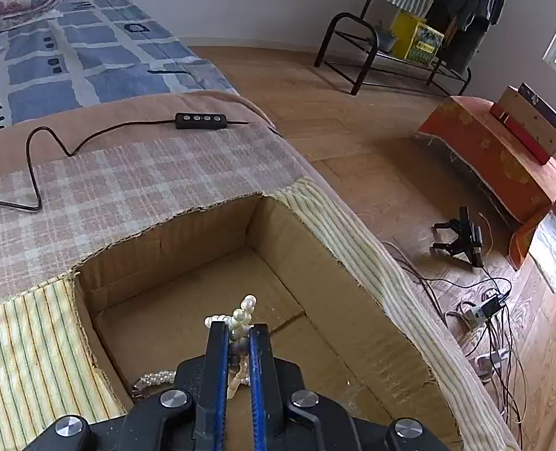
[request] Depth estimate for the spot at pixel (208, 36), please. I need it in meters. Digits only.
[reply] 1.49
[request] Which one is closer up, the spot at pixel (337, 109) or the spot at pixel (428, 358)?
[reply] spot at pixel (428, 358)
[request] What distance is the spot at pixel (474, 422) from the camera at? I need it in meters. Digits only.
[reply] 0.26
[request] Quick one: the spot at pixel (491, 154) or the spot at pixel (161, 350), which is farther out from the camera?
[reply] spot at pixel (491, 154)
[request] Estimate how far from the lens the spot at pixel (385, 54) is. I need it in meters. Digits only.
[reply] 1.65
[request] From the spot at pixel (428, 358), how far is the spot at pixel (161, 350)? I need it in meters. Digits only.
[reply] 0.25
